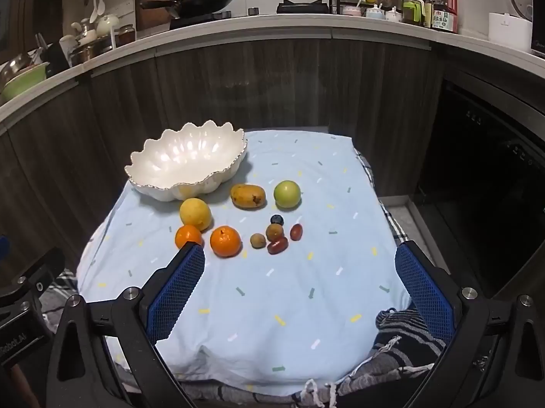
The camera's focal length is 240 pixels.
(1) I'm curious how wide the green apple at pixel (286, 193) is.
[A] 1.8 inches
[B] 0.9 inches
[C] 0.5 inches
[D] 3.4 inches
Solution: A
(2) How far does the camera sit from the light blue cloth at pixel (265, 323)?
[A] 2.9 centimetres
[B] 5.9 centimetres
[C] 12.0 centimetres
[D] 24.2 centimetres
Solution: D
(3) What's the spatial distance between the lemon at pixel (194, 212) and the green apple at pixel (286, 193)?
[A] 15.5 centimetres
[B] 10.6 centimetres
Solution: A
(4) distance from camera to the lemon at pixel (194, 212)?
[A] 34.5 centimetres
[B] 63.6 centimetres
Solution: A
